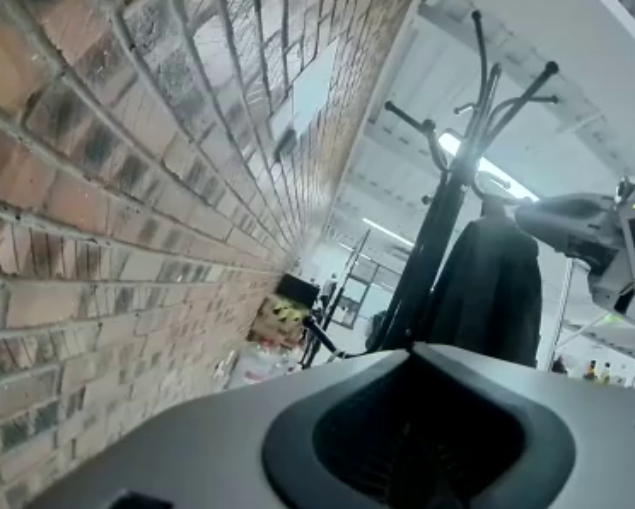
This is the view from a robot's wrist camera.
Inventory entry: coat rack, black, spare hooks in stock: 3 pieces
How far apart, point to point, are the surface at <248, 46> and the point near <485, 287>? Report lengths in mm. 463
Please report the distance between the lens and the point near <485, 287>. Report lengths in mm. 223
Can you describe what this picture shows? A tilted indoor view shows a brick wall on the left, a black coat rack with a dark garment hanging on it, and a white ceiling with bright lights.
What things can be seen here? A brick wall, a black coat rack, a dark hanging garment, ceiling lights, part of a robot or gripper, and some clutter in the background.
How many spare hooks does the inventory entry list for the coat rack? 3 pieces
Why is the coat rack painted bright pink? It isn't pink; it's black.
